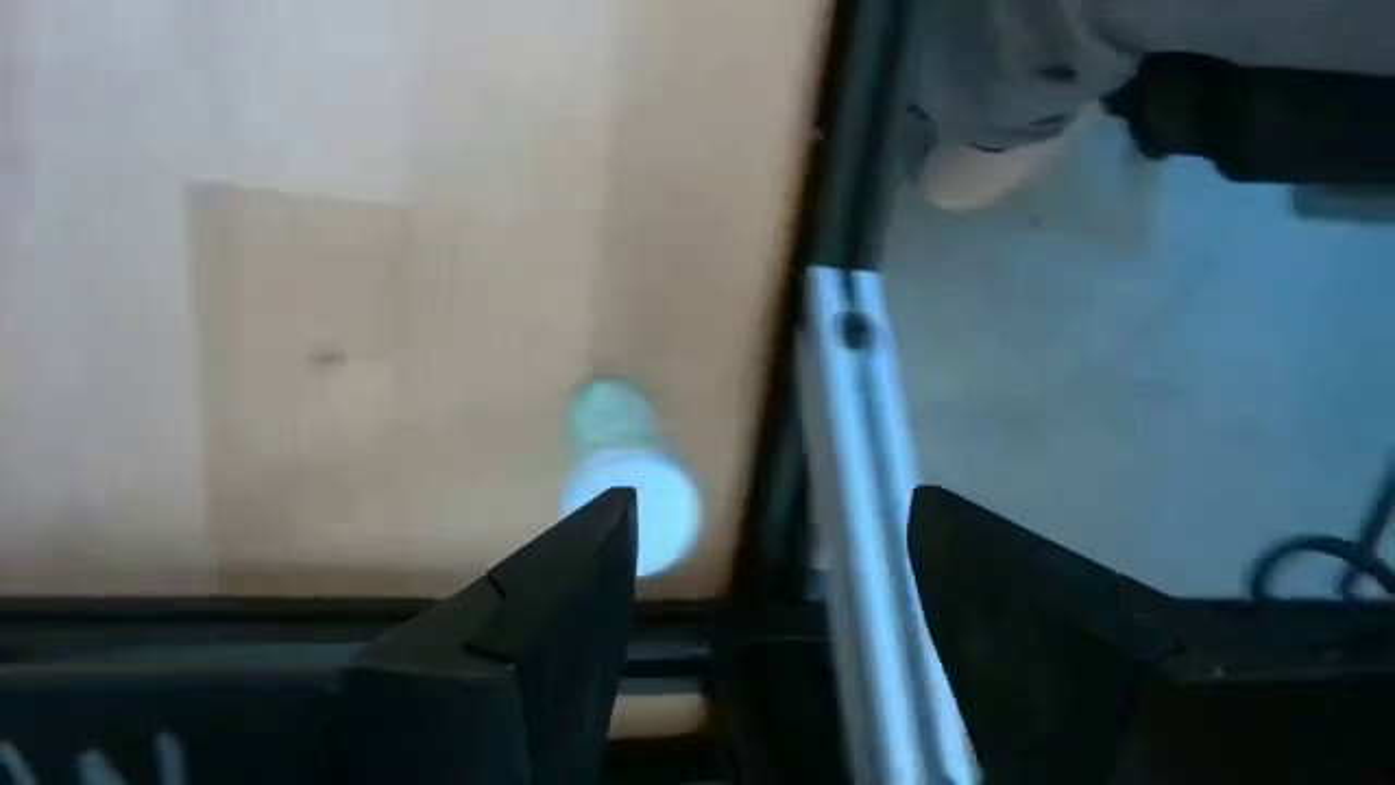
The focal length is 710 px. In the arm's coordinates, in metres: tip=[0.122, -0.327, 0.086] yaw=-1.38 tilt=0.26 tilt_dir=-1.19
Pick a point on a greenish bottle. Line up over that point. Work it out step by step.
Greenish bottle: pixel (622, 467)
Where the gripper would land: (657, 371)
Error right in the image ≈ -0.019 m
Error up in the image ≈ -0.002 m
Image right, in the arm's axes = (cos(yaw), sin(yaw)) = (cos(-1.38), sin(-1.38)) = (0.190, -0.982)
Image up, in the arm's axes = (-sin(yaw), cos(yaw)) = (0.982, 0.190)
Move = error right × image right + error up × image up = -0.019 × (0.190, -0.982) + (-0.002) × (0.982, 0.190) = (-0.006, 0.018) m
Goal = tip + move = (0.122, -0.327) + (-0.006, 0.018) = (0.116, -0.309) m
Distance to move = √((-0.006)² + 0.018²) = 0.019 m
Lined up already (within 0.02 m)? 0.019 < 0.02, so yes
